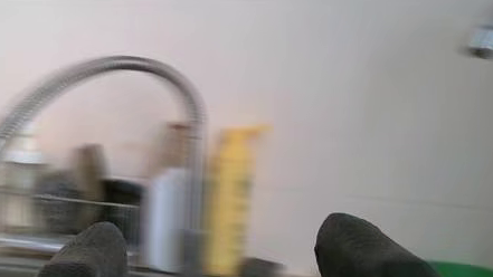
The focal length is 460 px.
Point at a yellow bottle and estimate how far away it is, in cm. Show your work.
Pixel: (233, 163)
Edges: (215, 274), (242, 127)
Apparent size = sqrt((242 - 215)^2 + (274 - 127)^2) = 149 px
True size: about 19.0 cm
Distance = focal length * true size / apparent size = 460 * 19.0 / 149 = 58.7 cm
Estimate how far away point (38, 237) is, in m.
0.597
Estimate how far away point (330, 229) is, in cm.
10.0
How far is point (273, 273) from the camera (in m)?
0.586
